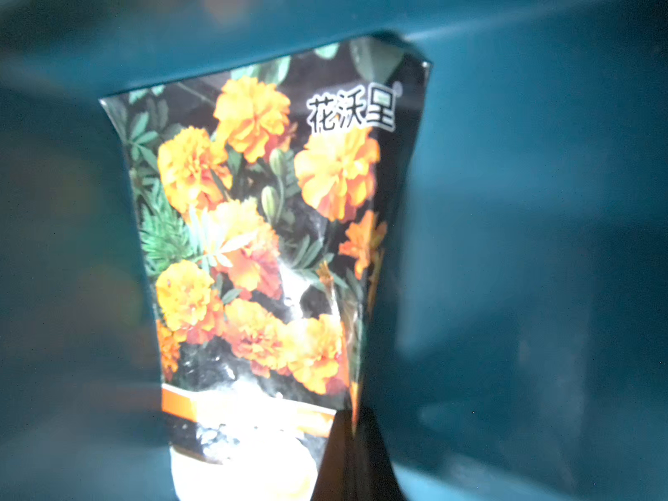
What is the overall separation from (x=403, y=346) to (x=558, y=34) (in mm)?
90

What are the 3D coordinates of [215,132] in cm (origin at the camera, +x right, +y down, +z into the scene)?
(-4.1, -3.8, 10.1)

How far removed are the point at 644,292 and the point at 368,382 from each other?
0.271 ft

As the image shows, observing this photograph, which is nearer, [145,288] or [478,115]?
[478,115]

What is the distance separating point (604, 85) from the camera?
68mm

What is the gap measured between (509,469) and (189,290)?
131 millimetres

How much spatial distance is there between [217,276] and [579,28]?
0.426 ft

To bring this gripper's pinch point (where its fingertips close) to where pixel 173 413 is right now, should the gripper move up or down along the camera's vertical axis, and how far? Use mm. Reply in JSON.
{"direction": "down", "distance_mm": 19}

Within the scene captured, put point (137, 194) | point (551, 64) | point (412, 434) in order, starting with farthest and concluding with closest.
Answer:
point (137, 194) → point (412, 434) → point (551, 64)

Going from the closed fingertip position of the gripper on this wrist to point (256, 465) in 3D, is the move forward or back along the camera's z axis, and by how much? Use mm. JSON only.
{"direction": "forward", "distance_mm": 24}

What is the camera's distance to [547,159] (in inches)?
2.91

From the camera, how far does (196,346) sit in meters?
0.12

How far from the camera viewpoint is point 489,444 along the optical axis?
0.289 feet

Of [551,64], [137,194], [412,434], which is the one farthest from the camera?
[137,194]

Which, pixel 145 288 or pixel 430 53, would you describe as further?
pixel 145 288

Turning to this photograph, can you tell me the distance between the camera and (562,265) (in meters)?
0.08

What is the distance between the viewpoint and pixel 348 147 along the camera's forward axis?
0.274 ft

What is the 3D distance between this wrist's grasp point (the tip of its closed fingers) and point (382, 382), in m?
0.02

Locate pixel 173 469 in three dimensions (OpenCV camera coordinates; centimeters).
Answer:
(-7.9, 10.0, 13.9)

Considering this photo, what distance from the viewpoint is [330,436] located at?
0.08 meters

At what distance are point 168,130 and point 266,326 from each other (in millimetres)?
78

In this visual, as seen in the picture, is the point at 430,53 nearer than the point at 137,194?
Yes

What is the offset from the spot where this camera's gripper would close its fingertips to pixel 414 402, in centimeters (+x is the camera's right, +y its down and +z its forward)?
(2.3, -0.4, 0.1)

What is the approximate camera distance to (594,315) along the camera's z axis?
75 millimetres

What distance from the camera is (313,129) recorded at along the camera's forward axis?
0.288 ft

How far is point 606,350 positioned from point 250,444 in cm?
13.0

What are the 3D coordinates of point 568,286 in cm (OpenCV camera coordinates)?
(6.6, 0.9, 7.6)
